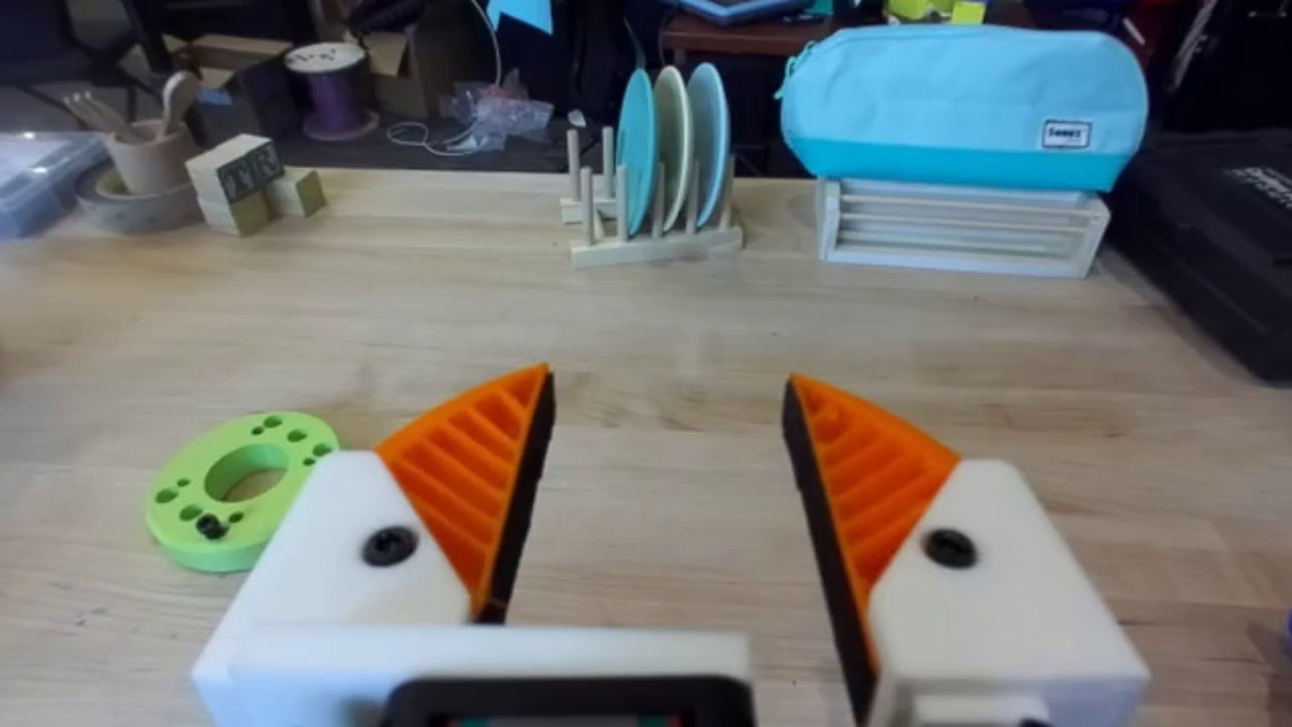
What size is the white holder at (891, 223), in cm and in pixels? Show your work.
Actual size: about 18.5 cm
Edge pixels: (818, 220), (1101, 236)
Size in pixels = sqrt((1101 - 818)^2 + (236 - 220)^2) = 283 px
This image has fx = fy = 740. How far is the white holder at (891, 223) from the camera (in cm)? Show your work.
Depth = focal length * actual size / size in pixels = 740 * 18.5 / 283 = 48.4 cm
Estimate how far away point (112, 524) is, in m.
0.348
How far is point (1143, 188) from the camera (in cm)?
51.1
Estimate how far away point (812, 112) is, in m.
0.510
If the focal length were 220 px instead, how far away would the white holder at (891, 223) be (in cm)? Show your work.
Depth = focal length * actual size / size in pixels = 220 * 18.5 / 283 = 14.4 cm
